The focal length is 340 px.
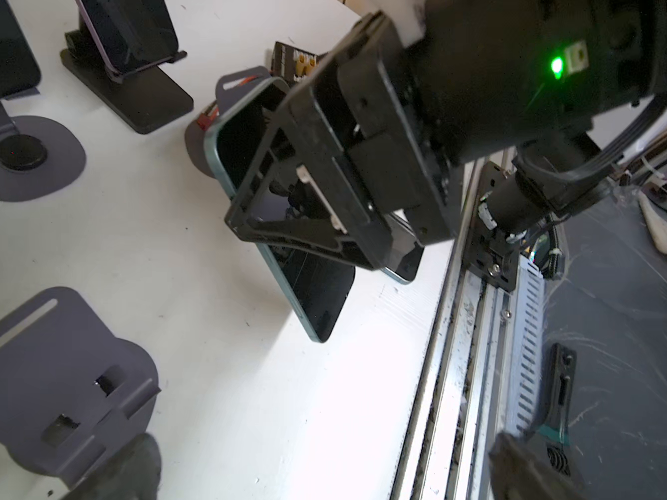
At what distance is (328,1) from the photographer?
1.882 ft

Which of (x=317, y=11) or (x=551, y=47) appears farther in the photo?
(x=317, y=11)

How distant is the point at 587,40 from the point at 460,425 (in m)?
0.301

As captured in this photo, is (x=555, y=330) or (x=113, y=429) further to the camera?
(x=555, y=330)

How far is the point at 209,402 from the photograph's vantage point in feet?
0.801

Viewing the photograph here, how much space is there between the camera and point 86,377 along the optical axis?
0.167 metres

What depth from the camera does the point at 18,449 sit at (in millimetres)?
146

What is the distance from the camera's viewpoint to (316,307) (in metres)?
0.215

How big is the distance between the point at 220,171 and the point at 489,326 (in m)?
0.338

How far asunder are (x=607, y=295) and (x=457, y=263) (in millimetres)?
253

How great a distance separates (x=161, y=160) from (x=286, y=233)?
0.237 meters

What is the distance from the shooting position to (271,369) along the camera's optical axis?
270mm

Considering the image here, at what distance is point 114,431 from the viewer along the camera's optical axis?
0.590 ft

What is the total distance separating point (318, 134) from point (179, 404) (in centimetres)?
22.1

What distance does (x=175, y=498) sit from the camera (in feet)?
0.695

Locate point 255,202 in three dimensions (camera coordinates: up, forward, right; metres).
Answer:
(0.019, 0.144, -0.034)

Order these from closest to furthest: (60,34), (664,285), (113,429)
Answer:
(113,429)
(60,34)
(664,285)

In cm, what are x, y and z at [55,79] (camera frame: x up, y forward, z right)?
(15.3, 32.1, -26.8)

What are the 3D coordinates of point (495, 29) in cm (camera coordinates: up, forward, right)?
(5.9, 9.8, 4.6)

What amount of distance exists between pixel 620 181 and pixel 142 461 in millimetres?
818

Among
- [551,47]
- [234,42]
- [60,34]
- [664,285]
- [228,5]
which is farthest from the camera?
[664,285]

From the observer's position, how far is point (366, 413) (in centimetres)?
28.2

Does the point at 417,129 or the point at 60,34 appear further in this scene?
the point at 60,34
